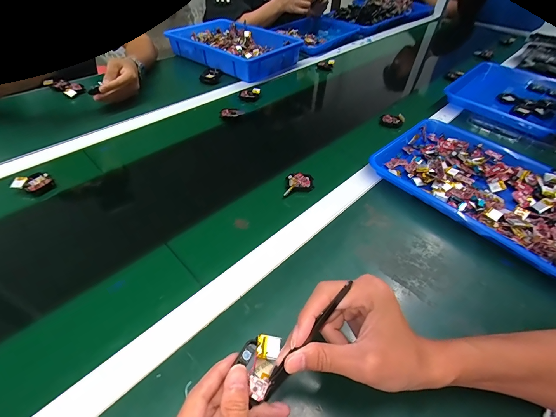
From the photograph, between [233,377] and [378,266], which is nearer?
[233,377]

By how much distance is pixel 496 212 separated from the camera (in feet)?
1.404

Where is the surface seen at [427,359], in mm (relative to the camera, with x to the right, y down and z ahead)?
(125, 126, 235)

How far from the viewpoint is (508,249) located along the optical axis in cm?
40.0

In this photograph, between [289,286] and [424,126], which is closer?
[289,286]

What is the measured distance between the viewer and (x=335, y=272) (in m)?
0.374

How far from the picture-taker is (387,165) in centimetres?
52.7

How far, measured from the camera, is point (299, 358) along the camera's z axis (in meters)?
0.225

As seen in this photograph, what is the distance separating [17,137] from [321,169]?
67.9cm

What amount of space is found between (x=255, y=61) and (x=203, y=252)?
21.95 inches

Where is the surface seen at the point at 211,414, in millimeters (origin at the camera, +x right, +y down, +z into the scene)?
(-53, 164, 225)

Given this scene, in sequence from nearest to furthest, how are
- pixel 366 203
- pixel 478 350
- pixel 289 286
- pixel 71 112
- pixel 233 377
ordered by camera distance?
pixel 233 377 → pixel 478 350 → pixel 289 286 → pixel 366 203 → pixel 71 112

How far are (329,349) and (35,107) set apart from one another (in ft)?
2.770

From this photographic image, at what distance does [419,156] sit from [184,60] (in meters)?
0.754

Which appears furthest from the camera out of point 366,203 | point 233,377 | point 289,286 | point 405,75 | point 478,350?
point 405,75

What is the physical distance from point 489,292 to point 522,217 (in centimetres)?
15.3

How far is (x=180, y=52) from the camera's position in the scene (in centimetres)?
86.9

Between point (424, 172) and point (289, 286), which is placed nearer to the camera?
point (289, 286)

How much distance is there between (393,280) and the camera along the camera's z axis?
0.370 m

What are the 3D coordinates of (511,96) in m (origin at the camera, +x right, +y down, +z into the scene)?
(0.577, -0.277, 0.698)

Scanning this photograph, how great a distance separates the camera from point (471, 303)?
0.355 m

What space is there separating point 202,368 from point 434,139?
0.593 metres

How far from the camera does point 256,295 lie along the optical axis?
1.136 feet
